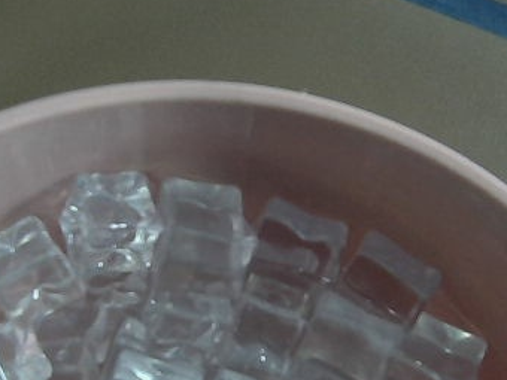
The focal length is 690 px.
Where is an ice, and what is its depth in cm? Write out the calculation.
Pixel: (27, 273)
Opposite edges: (4, 230), (47, 308)
Size in the image = √((47 − 4)² + (308 − 230)²) = 89 px
True size ≈ 2.2 cm
Distance = focal length × true size / size in the image = 690 × 2.2 / 89 = 17.1 cm
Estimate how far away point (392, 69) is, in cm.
22.2
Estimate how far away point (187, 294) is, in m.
0.173
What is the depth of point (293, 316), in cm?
17.5
